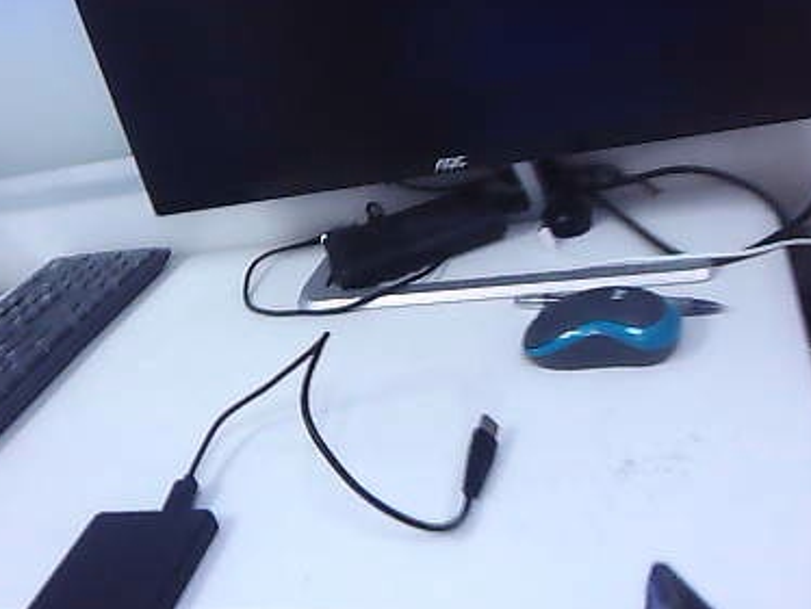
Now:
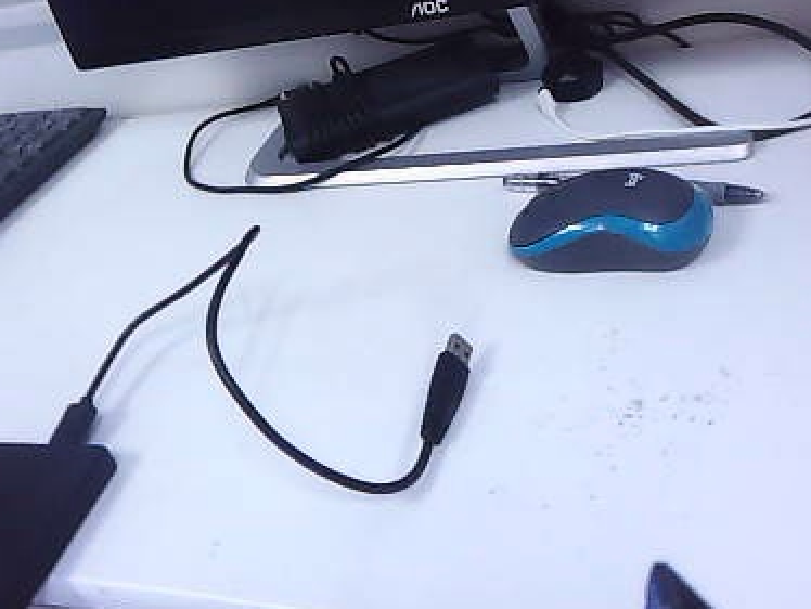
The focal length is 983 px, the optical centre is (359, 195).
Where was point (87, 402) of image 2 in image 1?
[190, 478]
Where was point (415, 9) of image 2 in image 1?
[439, 164]
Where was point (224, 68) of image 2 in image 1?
[274, 213]
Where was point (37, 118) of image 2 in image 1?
[111, 257]
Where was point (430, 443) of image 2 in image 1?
[470, 496]
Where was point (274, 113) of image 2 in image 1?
[319, 249]
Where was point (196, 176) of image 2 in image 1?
[255, 302]
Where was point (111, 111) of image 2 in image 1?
[174, 251]
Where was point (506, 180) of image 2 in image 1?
[517, 300]
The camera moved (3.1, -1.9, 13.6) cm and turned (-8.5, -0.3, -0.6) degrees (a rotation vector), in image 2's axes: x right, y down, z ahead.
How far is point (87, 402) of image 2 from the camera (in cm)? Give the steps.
In image 1: (190, 478)
Lens distortion: small
Corrected for the turn = (190, 478) rotated by (8.5, 0.3, 0.6) degrees = (198, 324)
Disparity in x = 198 - 87 = 111 px
Pixels from centre = 198 - 359 = -161 px
Depth = (focal length * move right - pixels from centre * move ahead) / disparity = (983 * 3.1 - (-161) * 13.6) / 111 = (3047.3 - (-2189.6)) / 111 = 5236.9 / 111 = 47.2 cm
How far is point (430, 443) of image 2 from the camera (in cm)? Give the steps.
In image 1: (470, 496)
Lens distortion: small
Corrected for the turn = (470, 496) rotated by (8.5, 0.3, 0.6) degrees = (469, 344)
Disparity in y = 344 - 443 = -99 px
Pixels from centre = 344 - 195 = 149 px
Depth = (focal length * move down - pixels from centre * move ahead) / disparity = (983 * (-1.9) - 149 * 13.6) / (-99) = (-1867.7 - 2026.4) / (-99) = -3894.1 / (-99) = 39.3 cm
